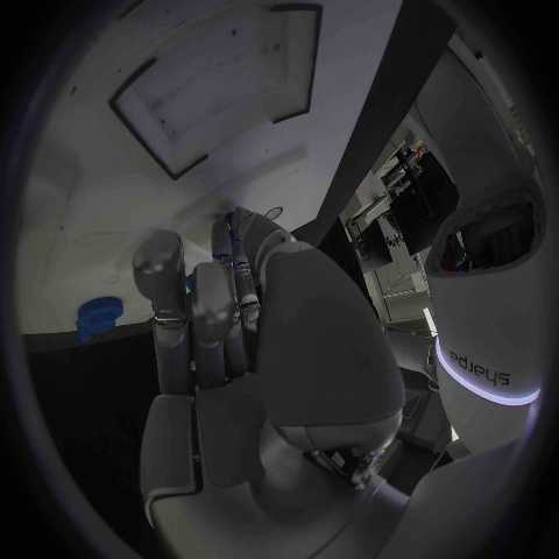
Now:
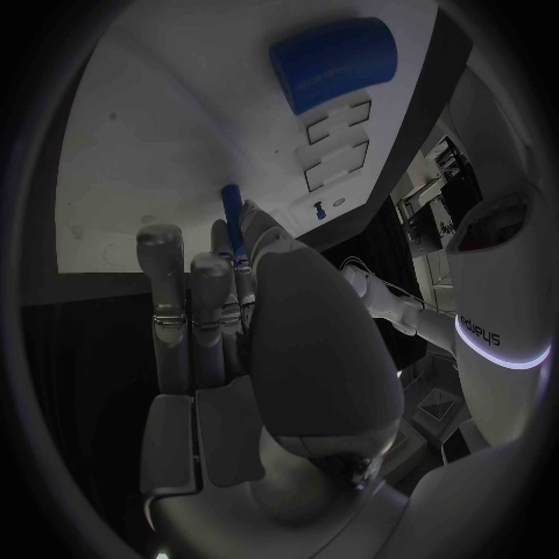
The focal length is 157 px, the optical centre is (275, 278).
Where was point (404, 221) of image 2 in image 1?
[353, 240]
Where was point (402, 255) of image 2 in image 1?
[353, 272]
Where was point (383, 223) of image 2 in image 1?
[332, 242]
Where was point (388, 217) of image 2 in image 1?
[337, 236]
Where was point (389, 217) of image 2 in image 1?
[338, 236]
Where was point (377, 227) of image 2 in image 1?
[326, 247]
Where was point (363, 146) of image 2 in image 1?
[315, 38]
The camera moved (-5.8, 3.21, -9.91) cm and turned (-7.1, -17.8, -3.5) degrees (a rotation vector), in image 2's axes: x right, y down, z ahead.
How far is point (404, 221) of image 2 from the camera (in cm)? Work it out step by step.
In image 1: (353, 240)
Lens distortion: too large to triangulate
Depth by eye ≈ 119.0 cm
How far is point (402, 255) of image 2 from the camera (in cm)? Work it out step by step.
In image 1: (353, 272)
Lens distortion: too large to triangulate
Depth by eye ≈ 116.2 cm
